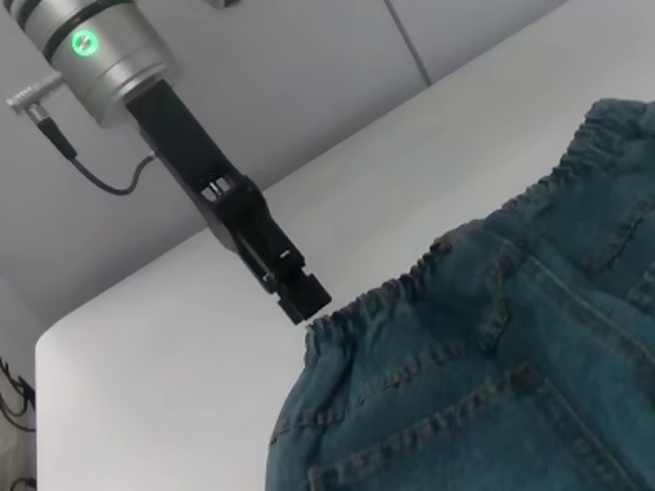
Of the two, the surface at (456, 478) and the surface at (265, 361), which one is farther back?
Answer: the surface at (265, 361)
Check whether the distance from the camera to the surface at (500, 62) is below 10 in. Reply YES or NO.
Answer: NO
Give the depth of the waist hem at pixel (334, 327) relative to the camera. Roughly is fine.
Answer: 22 in
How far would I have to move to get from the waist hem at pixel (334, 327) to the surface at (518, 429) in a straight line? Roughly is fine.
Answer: 6 in
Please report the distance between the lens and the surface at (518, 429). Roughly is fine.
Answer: 17 in
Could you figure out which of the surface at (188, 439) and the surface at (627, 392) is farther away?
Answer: the surface at (188, 439)
